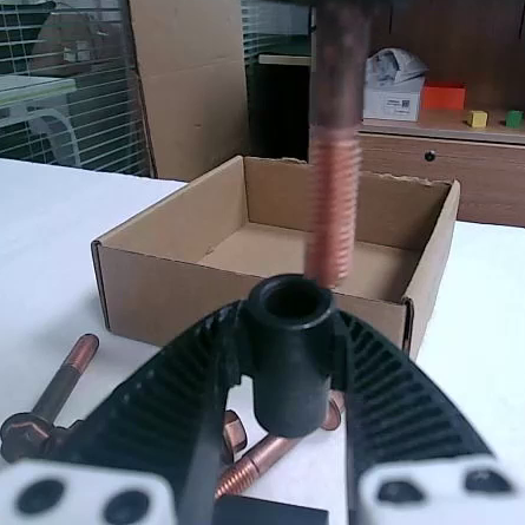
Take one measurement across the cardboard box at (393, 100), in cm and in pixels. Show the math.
Actual size ≈ 8.1 cm
Edges: (393, 84), (393, 119)
Apparent size = 119 − 84 = 35 px
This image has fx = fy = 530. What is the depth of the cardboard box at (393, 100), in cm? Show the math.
Depth = focal length × actual size / apparent size = 530 × 8.1 / 35 = 122.7 cm
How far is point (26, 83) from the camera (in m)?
1.112
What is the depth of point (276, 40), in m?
1.848
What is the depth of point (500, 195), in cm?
116.3
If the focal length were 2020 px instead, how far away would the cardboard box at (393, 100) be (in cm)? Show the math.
Depth = focal length × actual size / apparent size = 2020 × 8.1 / 35 = 467.5 cm
